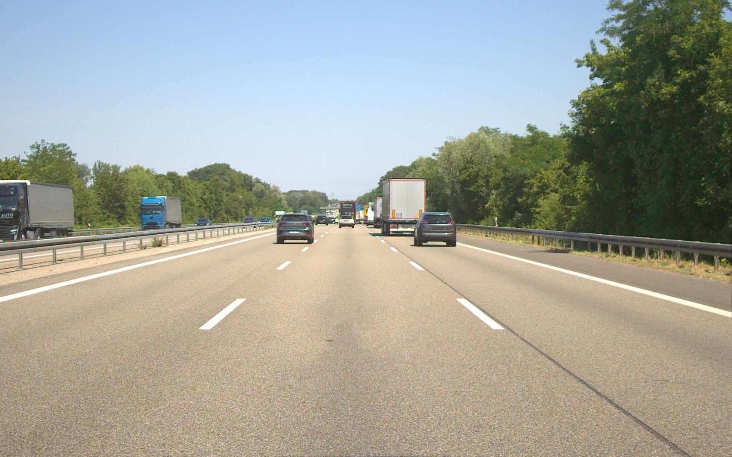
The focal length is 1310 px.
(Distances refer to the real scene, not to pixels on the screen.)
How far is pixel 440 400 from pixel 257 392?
1551mm

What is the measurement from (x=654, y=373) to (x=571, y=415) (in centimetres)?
295

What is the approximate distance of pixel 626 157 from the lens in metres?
58.6

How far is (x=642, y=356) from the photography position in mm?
13960

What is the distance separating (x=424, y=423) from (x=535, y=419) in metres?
0.83

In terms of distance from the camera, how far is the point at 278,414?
32.0 ft

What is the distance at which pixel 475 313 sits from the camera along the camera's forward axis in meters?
19.6

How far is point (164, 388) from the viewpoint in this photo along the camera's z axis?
1121 cm

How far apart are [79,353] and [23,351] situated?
635 millimetres

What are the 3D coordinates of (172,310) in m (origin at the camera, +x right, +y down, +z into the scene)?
(-2.85, 1.29, 19.50)

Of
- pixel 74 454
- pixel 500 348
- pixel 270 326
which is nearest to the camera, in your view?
pixel 74 454

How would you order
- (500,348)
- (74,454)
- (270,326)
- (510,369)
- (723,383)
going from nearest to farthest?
1. (74,454)
2. (723,383)
3. (510,369)
4. (500,348)
5. (270,326)

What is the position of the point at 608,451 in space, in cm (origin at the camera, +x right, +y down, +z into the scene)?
(156, 144, 833)

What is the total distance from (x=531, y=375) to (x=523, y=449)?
3882 millimetres

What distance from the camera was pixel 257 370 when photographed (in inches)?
491

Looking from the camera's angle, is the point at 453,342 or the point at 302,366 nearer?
the point at 302,366

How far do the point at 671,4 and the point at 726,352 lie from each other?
36362mm

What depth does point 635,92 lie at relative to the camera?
5066cm

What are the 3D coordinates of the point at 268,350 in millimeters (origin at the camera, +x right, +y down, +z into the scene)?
(-1038, 1380, 14268)

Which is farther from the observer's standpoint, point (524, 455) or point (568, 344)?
point (568, 344)

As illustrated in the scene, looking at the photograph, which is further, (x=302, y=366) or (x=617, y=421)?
(x=302, y=366)

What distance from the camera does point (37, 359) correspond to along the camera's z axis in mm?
13210

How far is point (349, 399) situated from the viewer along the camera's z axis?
10.7 metres
